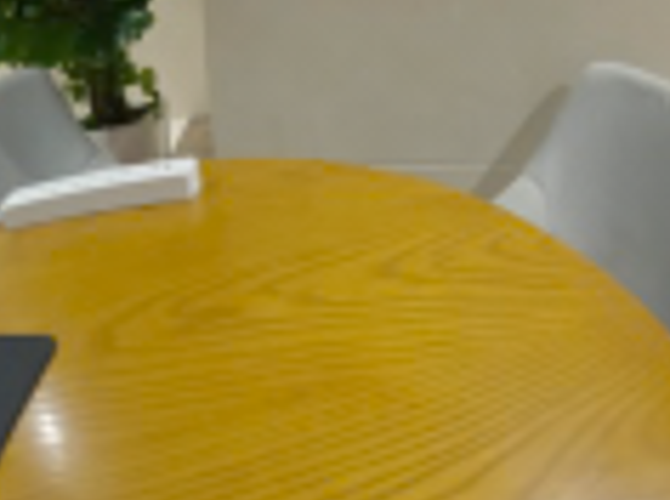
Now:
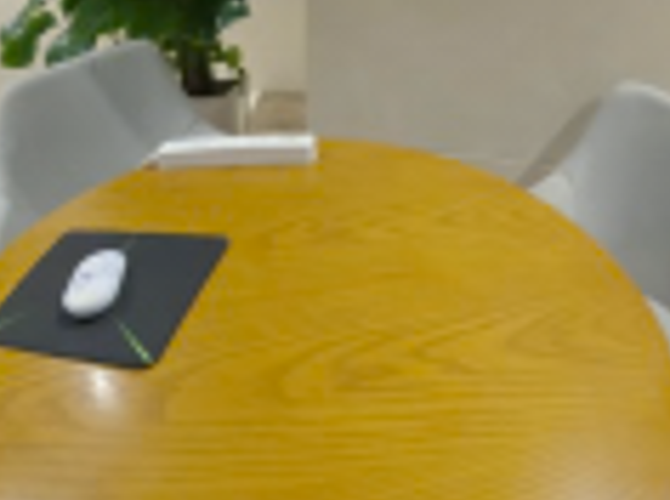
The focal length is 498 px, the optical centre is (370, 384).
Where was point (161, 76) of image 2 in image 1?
[53, 108]
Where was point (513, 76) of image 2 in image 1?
[462, 65]
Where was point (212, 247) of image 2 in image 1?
[37, 355]
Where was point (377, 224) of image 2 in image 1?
[279, 288]
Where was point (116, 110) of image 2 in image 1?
[5, 153]
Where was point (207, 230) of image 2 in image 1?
[34, 326]
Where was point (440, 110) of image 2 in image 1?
[375, 113]
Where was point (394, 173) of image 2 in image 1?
[310, 199]
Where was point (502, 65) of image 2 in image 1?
[448, 52]
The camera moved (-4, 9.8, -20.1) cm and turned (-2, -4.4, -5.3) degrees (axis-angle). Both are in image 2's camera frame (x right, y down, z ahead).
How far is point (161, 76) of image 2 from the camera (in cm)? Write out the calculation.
Same point in image 1: (53, 108)
Lens distortion: too large to triangulate
Depth ≈ 102.1 cm
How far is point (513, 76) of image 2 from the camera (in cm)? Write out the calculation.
Same point in image 1: (462, 65)
Lens distortion: too large to triangulate
Depth ≈ 97.3 cm
